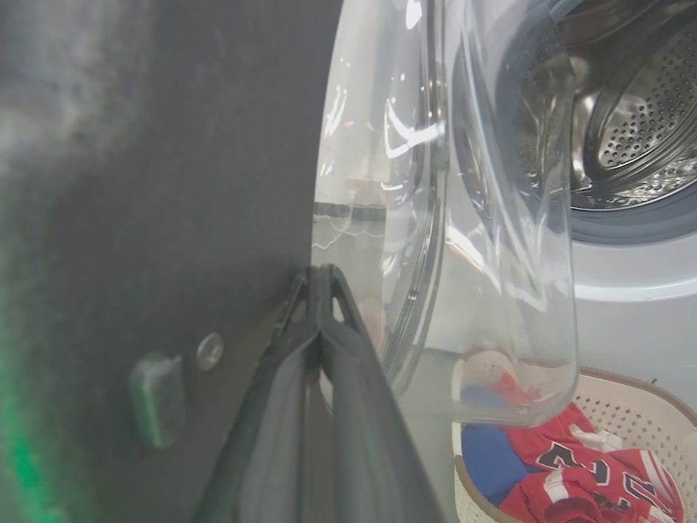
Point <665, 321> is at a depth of 49.9 cm.
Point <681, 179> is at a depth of 44.5 cm.
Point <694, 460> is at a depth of 42.9 cm.
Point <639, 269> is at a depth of 49.0 cm.
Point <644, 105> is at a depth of 42.1 cm.
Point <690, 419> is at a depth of 44.7 cm.
